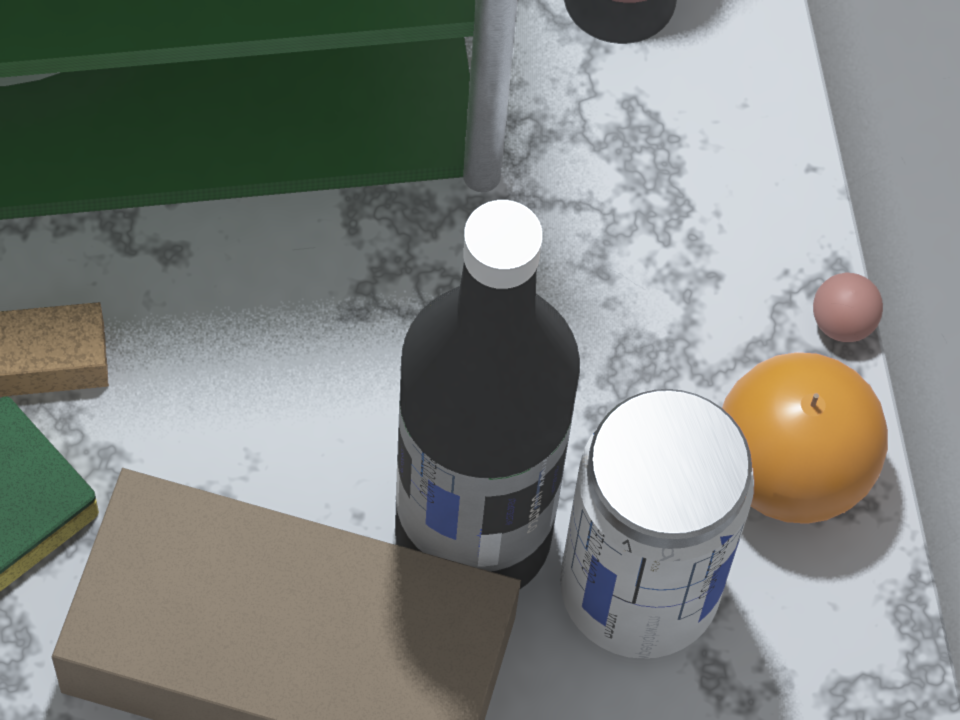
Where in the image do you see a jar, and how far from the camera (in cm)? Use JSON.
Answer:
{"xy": [655, 522], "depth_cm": 124.2}

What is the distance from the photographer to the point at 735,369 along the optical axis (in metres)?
1.44

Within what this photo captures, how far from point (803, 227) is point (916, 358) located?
866 millimetres

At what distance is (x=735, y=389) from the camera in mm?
1377

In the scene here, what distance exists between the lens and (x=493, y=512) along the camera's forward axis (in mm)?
1282

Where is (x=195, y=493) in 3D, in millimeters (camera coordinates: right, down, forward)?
(-131, 62, 1345)

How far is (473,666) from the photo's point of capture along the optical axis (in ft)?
4.31

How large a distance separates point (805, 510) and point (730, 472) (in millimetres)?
120

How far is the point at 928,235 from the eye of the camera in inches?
93.31

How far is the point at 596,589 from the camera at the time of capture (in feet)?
4.32

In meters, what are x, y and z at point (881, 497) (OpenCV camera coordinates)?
(0.195, 0.067, 1.415)

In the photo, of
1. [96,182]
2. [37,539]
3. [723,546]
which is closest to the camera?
[723,546]

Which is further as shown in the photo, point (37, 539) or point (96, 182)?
point (96, 182)

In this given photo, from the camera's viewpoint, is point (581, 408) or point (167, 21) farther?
point (581, 408)

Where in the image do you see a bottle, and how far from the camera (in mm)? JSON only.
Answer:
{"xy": [486, 406], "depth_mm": 1201}

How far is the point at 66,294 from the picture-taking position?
4.738 ft

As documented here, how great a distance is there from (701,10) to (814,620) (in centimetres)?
34.3

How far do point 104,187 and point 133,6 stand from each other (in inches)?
5.46

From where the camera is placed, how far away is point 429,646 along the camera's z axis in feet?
4.32
